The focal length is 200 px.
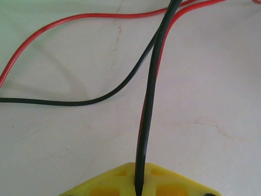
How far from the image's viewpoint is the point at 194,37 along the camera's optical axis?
17.6 centimetres

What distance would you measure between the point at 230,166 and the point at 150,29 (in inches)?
5.02

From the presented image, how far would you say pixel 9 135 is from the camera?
0.13m

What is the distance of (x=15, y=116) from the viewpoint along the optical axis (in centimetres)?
13.7

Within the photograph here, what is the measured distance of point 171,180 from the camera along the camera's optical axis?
0.07 m

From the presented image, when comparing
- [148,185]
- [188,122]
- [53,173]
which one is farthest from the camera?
[188,122]

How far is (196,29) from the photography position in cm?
17.8

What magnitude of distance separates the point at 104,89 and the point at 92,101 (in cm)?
1.3

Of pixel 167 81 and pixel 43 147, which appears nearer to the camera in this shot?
pixel 43 147

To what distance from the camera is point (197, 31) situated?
0.18m

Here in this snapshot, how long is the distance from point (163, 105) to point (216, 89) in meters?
0.05

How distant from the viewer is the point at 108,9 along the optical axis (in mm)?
169

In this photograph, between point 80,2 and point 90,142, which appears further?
point 80,2

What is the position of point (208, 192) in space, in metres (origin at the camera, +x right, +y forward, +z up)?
(0.025, 0.064, -0.031)

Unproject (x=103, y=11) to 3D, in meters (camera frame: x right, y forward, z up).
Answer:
(-0.023, 0.168, 0.073)

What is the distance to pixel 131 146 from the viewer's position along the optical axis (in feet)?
0.47

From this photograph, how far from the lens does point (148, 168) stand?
0.275ft

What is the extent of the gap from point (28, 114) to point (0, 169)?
0.04 m

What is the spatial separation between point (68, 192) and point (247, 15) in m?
0.22

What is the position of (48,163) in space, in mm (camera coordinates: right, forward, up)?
(-54, 133, -43)

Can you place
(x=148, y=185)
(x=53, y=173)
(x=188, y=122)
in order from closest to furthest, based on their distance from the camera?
1. (x=148, y=185)
2. (x=53, y=173)
3. (x=188, y=122)

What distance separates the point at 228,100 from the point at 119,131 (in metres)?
0.10

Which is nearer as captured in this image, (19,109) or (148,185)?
(148,185)
